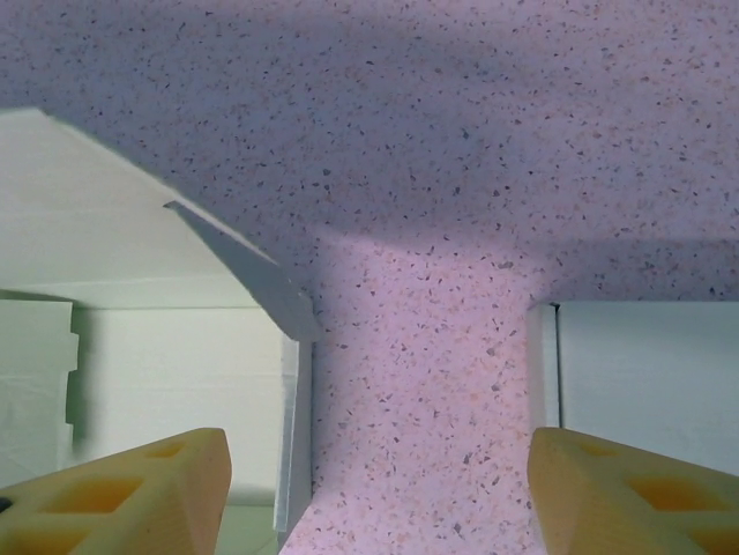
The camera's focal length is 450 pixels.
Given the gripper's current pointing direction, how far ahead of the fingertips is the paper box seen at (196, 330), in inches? 5.5 inches or so.
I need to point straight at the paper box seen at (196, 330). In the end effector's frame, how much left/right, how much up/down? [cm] Move 9.7 centimetres left and 6.0 centimetres down.
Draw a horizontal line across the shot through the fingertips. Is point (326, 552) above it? No.
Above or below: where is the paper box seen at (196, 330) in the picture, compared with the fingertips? In the picture, the paper box seen at (196, 330) is above the fingertips.
